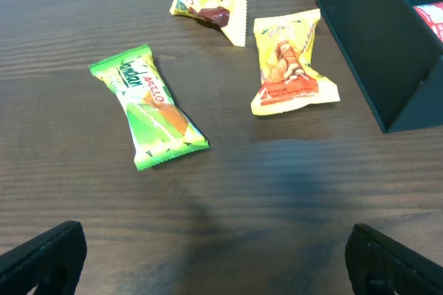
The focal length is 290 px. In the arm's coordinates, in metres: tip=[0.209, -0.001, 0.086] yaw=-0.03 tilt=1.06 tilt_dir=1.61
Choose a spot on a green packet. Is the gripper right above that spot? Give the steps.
Green packet: pixel (151, 107)
Spot straight below the gripper: (230, 282)
Offset right in the picture ≈ -0.057 m
Offset up in the picture ≈ 0.120 m
Picture right, in the arm's axes = (cos(yaw), sin(yaw)) = (cos(-0.03), sin(-0.03)) = (1.000, -0.030)
Picture up, in the arm's axes = (-sin(yaw), cos(yaw)) = (0.030, 1.000)
Move = offset right * picture right + offset up * picture up = -0.057 * (1.000, -0.030) + 0.120 * (0.030, 1.000) = (-0.053, 0.122) m
Target = tip + move = (0.209, -0.001) + (-0.053, 0.122) = (0.156, 0.121) m
Length of the move = sqrt((-0.053)^2 + 0.122^2) = 0.133 m
Lined up (within 0.02 m)? 0.133 >= 0.02, so no
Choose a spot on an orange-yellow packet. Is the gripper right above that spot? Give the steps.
Orange-yellow packet: pixel (286, 61)
Spot straight below the gripper: (230, 282)
Offset right in the picture ≈ 0.051 m
Offset up in the picture ≈ 0.152 m
Picture right, in the arm's axes = (cos(yaw), sin(yaw)) = (cos(-0.03), sin(-0.03)) = (1.000, -0.030)
Picture up, in the arm's axes = (-sin(yaw), cos(yaw)) = (0.030, 1.000)
Move = offset right * picture right + offset up * picture up = 0.051 * (1.000, -0.030) + 0.152 * (0.030, 1.000) = (0.056, 0.150) m
Target = tip + move = (0.209, -0.001) + (0.056, 0.150) = (0.265, 0.149) m
Length of the move = sqrt(0.056^2 + 0.150^2) = 0.160 m
Lined up (within 0.02 m)? 0.160 >= 0.02, so no
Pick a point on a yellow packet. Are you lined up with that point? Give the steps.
Yellow packet: pixel (209, 3)
Spot straight below the gripper: (230, 282)
Offset right in the picture ≈ -0.011 m
Offset up in the picture ≈ 0.250 m
Picture right, in the arm's axes = (cos(yaw), sin(yaw)) = (cos(-0.03), sin(-0.03)) = (1.000, -0.030)
Picture up, in the arm's axes = (-sin(yaw), cos(yaw)) = (0.030, 1.000)
Move = offset right * picture right + offset up * picture up = -0.011 * (1.000, -0.030) + 0.250 * (0.030, 1.000) = (-0.003, 0.250) m
Target = tip + move = (0.209, -0.001) + (-0.003, 0.250) = (0.206, 0.249) m
Length of the move = sqrt((-0.003)^2 + 0.250^2) = 0.250 m
Lined up (within 0.02 m)? 0.250 >= 0.02, so no
